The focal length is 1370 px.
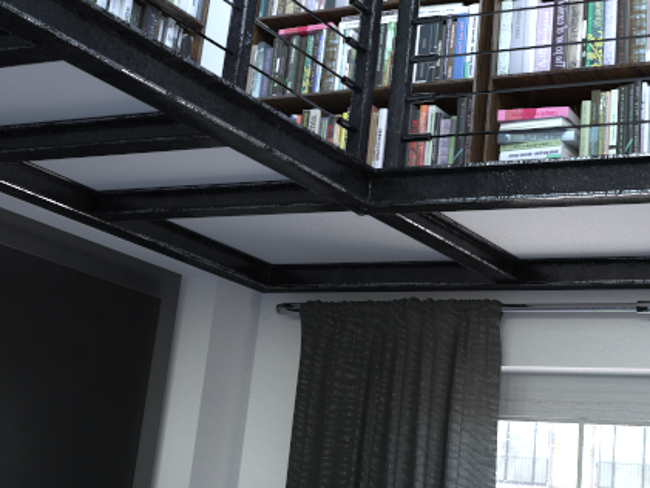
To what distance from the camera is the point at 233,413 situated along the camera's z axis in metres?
4.43

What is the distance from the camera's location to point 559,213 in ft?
11.4

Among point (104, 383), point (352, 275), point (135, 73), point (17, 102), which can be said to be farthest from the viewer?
point (352, 275)

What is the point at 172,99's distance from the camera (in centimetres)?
265

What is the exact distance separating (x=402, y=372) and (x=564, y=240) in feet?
2.27

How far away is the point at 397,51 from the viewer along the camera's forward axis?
339cm

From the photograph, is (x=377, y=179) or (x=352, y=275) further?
(x=352, y=275)

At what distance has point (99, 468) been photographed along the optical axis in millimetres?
4070

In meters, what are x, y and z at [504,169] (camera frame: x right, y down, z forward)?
(0.41, -0.17, 3.15)

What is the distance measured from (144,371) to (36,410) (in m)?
0.46

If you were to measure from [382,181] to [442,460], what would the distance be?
1016 millimetres

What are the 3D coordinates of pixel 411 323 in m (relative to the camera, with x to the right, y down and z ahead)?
(0.26, 0.23, 4.14)

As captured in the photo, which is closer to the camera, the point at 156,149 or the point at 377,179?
the point at 156,149

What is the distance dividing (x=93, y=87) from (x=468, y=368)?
1588 mm

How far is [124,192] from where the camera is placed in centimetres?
371

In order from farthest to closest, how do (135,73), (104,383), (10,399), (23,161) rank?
(104,383) → (10,399) → (23,161) → (135,73)

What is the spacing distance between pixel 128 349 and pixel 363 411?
2.37ft

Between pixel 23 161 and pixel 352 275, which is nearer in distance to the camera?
pixel 23 161

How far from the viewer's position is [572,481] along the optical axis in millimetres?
4031

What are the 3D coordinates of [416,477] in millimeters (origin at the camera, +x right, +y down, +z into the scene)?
(262, 660, 4028)

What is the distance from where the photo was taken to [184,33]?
3.85 m

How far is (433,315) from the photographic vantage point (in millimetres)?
4115

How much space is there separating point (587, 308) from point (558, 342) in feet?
0.54
